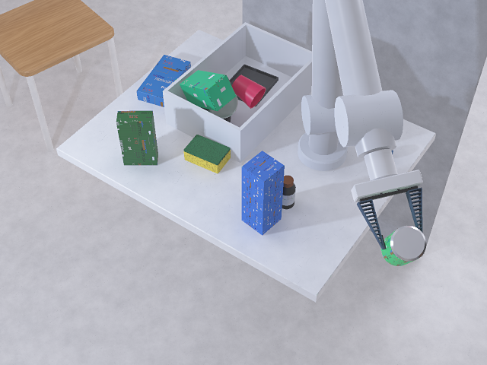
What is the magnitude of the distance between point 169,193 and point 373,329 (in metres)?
1.11

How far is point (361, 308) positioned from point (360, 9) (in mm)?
1447

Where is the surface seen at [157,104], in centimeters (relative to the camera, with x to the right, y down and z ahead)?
(-24.7, -22.5, 210.1)

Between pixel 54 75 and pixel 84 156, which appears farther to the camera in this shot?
pixel 54 75

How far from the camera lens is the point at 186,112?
6.428ft

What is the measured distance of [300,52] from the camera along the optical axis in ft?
6.88

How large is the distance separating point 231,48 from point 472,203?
139.2 centimetres

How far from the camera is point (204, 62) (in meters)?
2.06

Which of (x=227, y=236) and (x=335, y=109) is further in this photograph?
(x=227, y=236)

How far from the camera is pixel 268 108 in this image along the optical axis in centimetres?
194.4

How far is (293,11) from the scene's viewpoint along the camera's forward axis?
2.41 meters

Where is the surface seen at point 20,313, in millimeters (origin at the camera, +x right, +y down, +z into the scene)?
(-815, 481, 2670)

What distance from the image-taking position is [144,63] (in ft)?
11.84

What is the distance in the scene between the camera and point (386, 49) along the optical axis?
228.4 cm

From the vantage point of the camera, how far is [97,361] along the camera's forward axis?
2543mm

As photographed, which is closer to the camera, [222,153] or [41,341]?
[222,153]

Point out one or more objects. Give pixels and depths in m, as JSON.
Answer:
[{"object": "bottle", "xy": [288, 192], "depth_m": 1.803}, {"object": "box", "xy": [137, 138], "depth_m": 1.871}]

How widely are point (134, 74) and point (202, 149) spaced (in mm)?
1728
